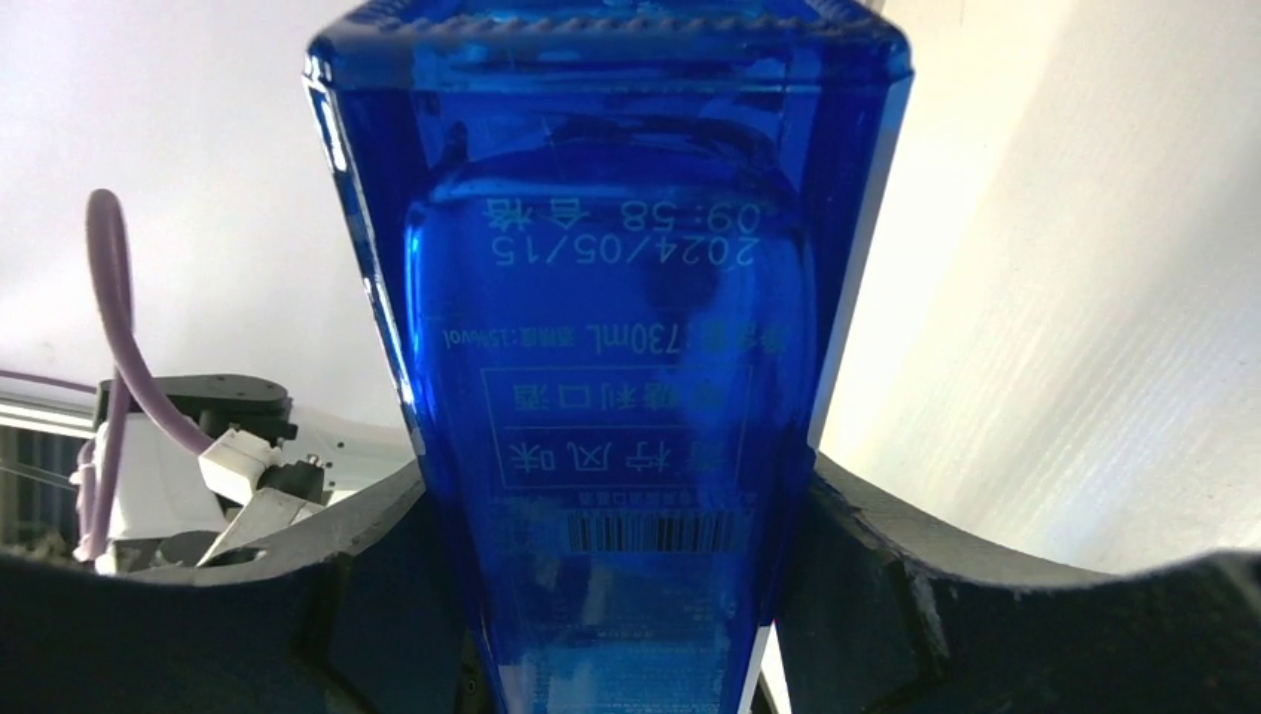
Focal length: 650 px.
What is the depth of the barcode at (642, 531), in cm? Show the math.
Actual size ≈ 2.6 cm
Endpoints: (568, 531), (742, 531)
Size in pixels = 742 - 568 = 174 px
Depth = focal length * actual size / size in pixels = 650 * 2.6 / 174 = 9.7 cm
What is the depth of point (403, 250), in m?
0.072
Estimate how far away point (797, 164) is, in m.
0.067
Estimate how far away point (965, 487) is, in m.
0.275
